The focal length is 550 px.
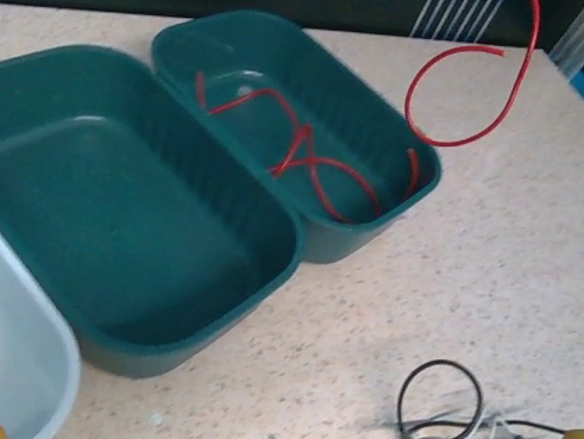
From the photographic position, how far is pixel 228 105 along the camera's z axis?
1.679ft

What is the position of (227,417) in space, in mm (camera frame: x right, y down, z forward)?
(-41, 124, 333)

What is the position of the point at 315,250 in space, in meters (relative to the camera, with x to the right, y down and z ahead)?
(0.017, 0.024, 0.404)

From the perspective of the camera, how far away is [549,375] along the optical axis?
437 millimetres

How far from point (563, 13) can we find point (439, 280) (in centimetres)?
53.6

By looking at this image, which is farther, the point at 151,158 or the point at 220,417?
the point at 151,158

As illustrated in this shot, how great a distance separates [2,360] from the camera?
309 mm

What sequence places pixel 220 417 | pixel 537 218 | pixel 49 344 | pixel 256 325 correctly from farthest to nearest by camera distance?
pixel 537 218 > pixel 256 325 > pixel 220 417 > pixel 49 344

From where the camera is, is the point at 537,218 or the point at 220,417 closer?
the point at 220,417

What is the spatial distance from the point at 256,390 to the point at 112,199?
0.179 metres

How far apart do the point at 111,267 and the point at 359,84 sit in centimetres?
27.0

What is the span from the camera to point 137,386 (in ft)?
1.074

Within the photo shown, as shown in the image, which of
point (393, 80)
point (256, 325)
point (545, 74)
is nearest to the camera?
point (256, 325)

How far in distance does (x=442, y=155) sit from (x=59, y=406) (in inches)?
17.85

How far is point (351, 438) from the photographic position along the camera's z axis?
35.0 cm

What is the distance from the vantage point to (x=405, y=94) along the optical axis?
633mm

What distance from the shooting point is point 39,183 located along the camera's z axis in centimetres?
39.5

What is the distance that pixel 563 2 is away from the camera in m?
0.775

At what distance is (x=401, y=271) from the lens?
45.8cm

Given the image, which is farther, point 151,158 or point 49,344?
point 151,158

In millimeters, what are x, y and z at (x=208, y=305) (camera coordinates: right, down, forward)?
(-58, 60, 374)

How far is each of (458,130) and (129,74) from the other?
36.9cm

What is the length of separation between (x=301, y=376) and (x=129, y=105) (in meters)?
0.253
